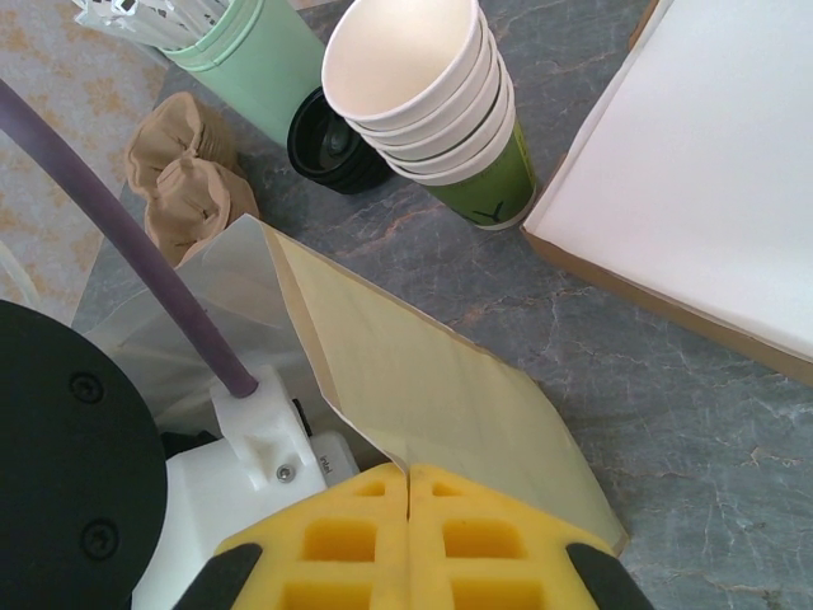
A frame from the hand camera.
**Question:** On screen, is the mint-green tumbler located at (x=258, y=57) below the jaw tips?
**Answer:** no

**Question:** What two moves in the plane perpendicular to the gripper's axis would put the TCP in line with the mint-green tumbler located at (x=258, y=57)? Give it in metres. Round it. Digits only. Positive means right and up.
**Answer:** (-0.13, 0.07)

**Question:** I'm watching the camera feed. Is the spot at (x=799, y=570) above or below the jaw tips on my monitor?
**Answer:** below

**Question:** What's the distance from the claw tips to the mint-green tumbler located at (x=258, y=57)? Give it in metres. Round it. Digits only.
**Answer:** 0.41

